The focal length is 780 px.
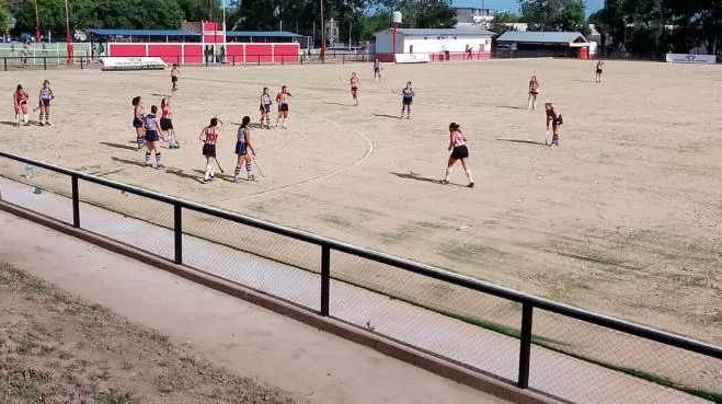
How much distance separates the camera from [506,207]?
54.1ft

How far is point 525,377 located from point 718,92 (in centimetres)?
4528

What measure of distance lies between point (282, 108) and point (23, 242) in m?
15.6

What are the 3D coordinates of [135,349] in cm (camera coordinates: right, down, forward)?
(-233, 153, 808)

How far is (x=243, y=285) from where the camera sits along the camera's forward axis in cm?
1054

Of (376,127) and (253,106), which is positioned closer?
(376,127)

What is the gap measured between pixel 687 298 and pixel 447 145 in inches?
548

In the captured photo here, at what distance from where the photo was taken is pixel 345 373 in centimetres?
801

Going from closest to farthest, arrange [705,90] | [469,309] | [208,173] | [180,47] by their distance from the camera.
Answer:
[469,309]
[208,173]
[705,90]
[180,47]

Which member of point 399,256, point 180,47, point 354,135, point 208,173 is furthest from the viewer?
point 180,47

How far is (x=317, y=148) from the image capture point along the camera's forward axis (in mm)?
23573

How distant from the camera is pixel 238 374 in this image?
784cm

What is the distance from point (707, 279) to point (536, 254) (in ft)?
8.48

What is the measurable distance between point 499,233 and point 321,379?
288 inches

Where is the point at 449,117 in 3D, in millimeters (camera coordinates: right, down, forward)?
(3653, -3490, 32313)

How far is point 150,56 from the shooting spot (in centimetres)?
7139

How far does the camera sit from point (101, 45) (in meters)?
70.9

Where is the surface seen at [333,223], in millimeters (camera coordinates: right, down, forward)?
(-521, 409, 14776)

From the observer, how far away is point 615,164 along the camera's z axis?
2172 centimetres

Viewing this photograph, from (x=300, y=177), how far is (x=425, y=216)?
448 centimetres

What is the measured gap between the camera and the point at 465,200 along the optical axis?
17.0 metres

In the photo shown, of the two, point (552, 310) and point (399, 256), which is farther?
point (399, 256)

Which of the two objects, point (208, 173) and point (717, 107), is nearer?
point (208, 173)
